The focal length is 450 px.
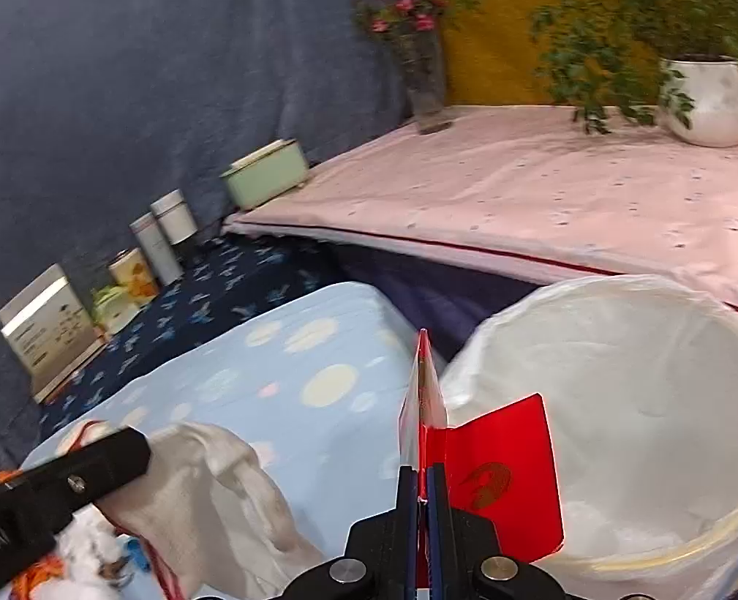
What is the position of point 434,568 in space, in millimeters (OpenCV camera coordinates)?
(11, 50, 74)

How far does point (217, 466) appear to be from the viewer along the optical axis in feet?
0.490

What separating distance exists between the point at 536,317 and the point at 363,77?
1.104m

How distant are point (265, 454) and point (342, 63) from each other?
1.147 m

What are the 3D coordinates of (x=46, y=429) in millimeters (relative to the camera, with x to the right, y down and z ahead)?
(-640, 217, 693)

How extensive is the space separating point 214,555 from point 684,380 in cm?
37.0

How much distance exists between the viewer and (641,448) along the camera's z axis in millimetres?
370

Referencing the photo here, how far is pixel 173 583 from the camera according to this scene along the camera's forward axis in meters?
0.138

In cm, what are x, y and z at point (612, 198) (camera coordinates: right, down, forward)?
(27.0, -12.4, 45.4)

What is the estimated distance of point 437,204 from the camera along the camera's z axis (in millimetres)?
578

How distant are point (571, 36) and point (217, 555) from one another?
716 millimetres

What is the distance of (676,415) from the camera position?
13.03 inches

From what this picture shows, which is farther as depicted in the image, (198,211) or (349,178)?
(198,211)

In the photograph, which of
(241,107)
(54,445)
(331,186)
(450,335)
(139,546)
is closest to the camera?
(139,546)

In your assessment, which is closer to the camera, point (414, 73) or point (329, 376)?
point (329, 376)

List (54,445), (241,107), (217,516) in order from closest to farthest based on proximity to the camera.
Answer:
(217,516) < (54,445) < (241,107)

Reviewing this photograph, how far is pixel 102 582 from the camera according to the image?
0.868ft

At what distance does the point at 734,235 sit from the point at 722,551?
29.5cm

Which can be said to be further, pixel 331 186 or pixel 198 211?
pixel 198 211

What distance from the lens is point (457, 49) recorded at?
1106 millimetres

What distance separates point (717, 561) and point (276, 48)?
130.8cm

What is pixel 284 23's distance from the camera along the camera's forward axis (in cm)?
105.7

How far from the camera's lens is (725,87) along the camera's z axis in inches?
17.43
